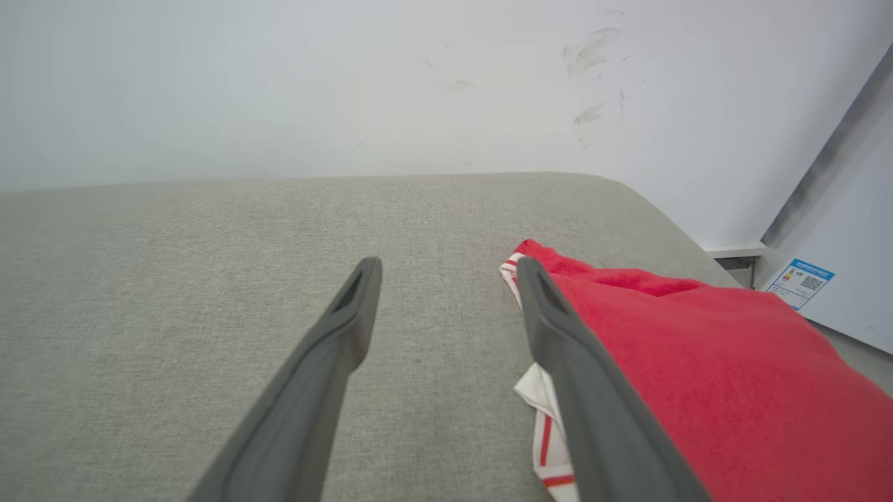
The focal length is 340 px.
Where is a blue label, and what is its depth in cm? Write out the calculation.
Pixel: (803, 279)
Endpoints: (785, 268), (814, 295)
Span in pixels = √((814 - 785)² + (295 - 268)²) = 40 px
Real span ≈ 8.7 cm
Distance = focal length · real span / span in pixels = 340 · 8.7 / 40 = 73.9 cm
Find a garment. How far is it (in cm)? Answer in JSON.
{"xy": [698, 349], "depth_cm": 17.7}
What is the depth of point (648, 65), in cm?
51.2
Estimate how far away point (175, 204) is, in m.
0.333
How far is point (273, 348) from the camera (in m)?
0.199
